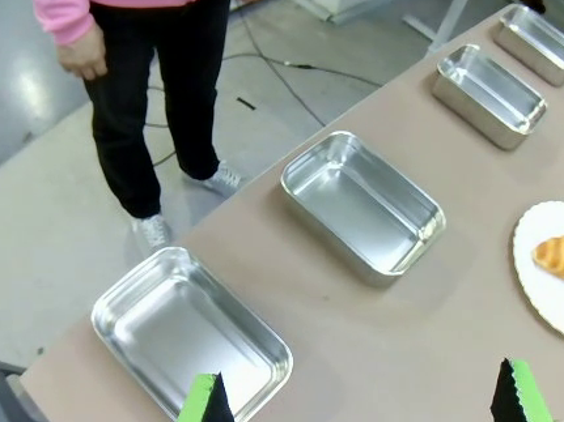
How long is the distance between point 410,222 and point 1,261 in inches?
55.78

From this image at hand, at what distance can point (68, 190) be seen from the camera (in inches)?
62.78

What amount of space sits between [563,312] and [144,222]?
4.047 ft

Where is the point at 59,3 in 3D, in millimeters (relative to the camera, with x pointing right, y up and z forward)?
(-360, 337, 657)

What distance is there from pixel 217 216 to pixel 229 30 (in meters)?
1.76

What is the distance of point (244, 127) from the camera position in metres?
1.81

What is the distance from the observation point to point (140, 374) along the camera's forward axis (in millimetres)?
429

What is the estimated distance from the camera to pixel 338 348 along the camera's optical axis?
0.50m

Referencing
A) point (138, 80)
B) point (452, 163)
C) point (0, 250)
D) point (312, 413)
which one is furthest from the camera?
point (0, 250)

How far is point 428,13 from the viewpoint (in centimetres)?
238.5

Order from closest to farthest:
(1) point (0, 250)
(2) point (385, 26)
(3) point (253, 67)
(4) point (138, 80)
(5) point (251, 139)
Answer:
(4) point (138, 80)
(1) point (0, 250)
(5) point (251, 139)
(3) point (253, 67)
(2) point (385, 26)

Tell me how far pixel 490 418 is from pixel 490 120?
1.433 ft

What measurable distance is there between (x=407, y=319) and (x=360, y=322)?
0.192 ft

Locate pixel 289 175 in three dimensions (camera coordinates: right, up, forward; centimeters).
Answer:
(0.9, 4.1, 55.3)

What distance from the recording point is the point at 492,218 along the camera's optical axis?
62.3 centimetres

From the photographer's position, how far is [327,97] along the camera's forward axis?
76.30 inches

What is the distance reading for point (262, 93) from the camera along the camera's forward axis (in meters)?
1.91

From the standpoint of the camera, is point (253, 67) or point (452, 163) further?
point (253, 67)

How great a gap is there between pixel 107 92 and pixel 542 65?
2.963ft

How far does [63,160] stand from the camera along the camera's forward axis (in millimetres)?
1653

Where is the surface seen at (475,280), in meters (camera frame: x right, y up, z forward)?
(0.247, -0.087, 0.567)

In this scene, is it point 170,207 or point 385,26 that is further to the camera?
point 385,26

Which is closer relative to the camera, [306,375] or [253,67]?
[306,375]
